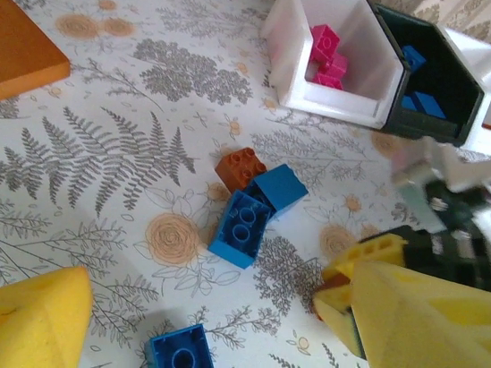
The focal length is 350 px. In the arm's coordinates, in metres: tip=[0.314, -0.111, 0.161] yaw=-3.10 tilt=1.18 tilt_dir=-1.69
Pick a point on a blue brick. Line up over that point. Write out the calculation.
Blue brick: pixel (235, 243)
Going straight down, the gripper lands at: (133, 366)
Error right in the image: about 0.058 m
Error up in the image: about 0.076 m
Image right, in the arm's axes = (cos(yaw), sin(yaw)) = (cos(-3.10), sin(-3.10)) = (-0.999, -0.042)
Image up, in the arm's axes = (-sin(yaw), cos(yaw)) = (0.042, -0.999)
Move = error right * image right + error up * image up = 0.058 * (-0.999, -0.042) + 0.076 * (0.042, -0.999) = (-0.055, -0.078) m
Goal = tip + move = (0.314, -0.111) + (-0.055, -0.078) = (0.259, -0.189) m
Distance to move = sqrt((-0.055)^2 + (-0.078)^2) = 0.095 m
Lined up already (within 0.02 m)? 0.095 >= 0.02, so no
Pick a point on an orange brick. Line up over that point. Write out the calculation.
Orange brick: pixel (240, 166)
Going straight down, the gripper lands at: (133, 366)
Error right in the image: about 0.065 m
Error up in the image: about 0.143 m
Image right, in the arm's axes = (cos(yaw), sin(yaw)) = (cos(-3.10), sin(-3.10)) = (-0.999, -0.042)
Image up, in the arm's axes = (-sin(yaw), cos(yaw)) = (0.042, -0.999)
Move = error right * image right + error up * image up = 0.065 * (-0.999, -0.042) + 0.143 * (0.042, -0.999) = (-0.059, -0.146) m
Goal = tip + move = (0.314, -0.111) + (-0.059, -0.146) = (0.255, -0.257) m
Distance to move = sqrt((-0.059)^2 + (-0.146)^2) = 0.157 m
Lined up already (within 0.02 m)? 0.157 >= 0.02, so no
